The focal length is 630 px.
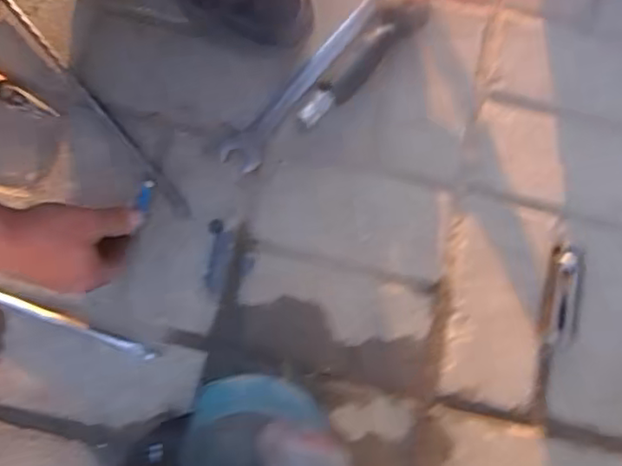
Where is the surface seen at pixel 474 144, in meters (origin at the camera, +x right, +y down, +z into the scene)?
(0.158, -0.090, 0.643)

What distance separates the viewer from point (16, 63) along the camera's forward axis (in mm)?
580

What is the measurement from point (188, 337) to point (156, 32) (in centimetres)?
29.6

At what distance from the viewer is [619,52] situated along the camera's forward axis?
0.671 metres

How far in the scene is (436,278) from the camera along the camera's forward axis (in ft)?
2.057

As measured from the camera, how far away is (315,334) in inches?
23.80

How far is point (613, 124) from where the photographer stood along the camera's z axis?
2.171ft

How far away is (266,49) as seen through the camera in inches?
23.61

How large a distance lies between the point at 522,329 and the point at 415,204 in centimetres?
14.8

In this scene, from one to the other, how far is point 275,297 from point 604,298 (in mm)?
309

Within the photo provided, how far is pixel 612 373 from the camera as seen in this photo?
63.7 cm

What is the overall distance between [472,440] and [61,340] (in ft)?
1.264

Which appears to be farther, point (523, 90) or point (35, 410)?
point (523, 90)

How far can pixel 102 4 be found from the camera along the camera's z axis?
1.952ft

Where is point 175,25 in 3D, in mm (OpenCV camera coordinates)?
(-134, -206, 595)

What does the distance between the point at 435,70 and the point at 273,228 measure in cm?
23.2

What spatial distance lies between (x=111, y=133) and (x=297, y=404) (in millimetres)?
333

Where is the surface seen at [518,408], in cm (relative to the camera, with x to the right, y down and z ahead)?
(18.4, 15.5, 62.7)

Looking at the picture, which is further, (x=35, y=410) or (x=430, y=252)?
(x=430, y=252)

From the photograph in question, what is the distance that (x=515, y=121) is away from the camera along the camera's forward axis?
0.648m
